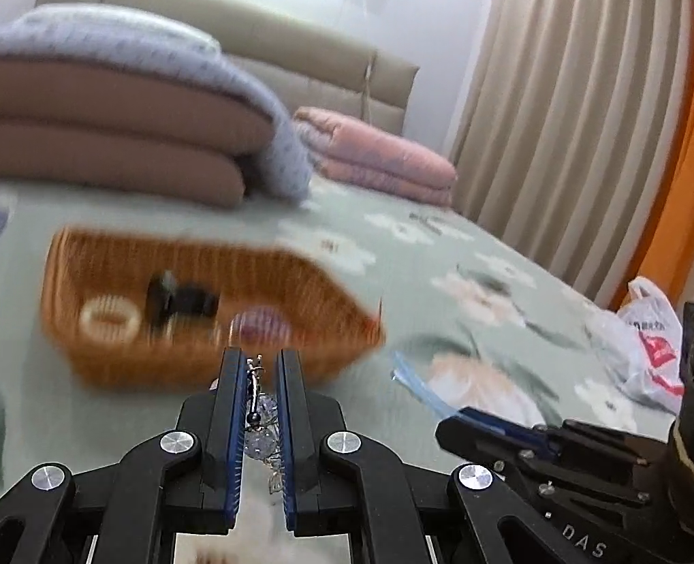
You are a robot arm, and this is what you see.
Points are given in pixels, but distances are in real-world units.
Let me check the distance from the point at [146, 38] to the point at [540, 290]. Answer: 109.5 cm
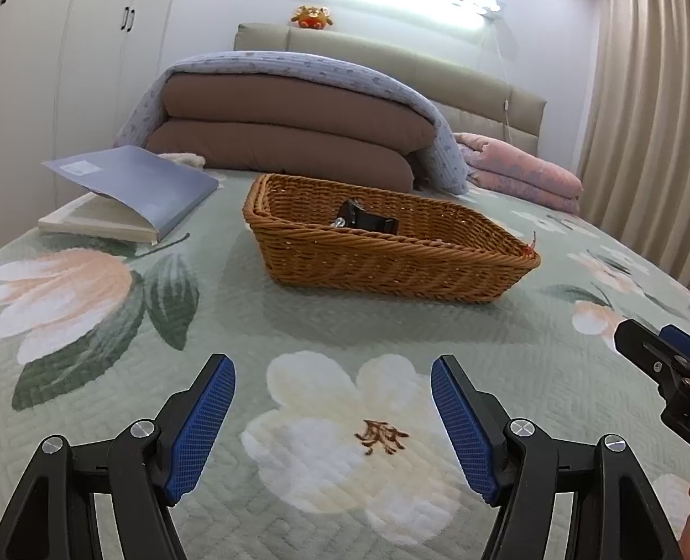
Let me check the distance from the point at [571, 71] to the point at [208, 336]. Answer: 274.3 cm
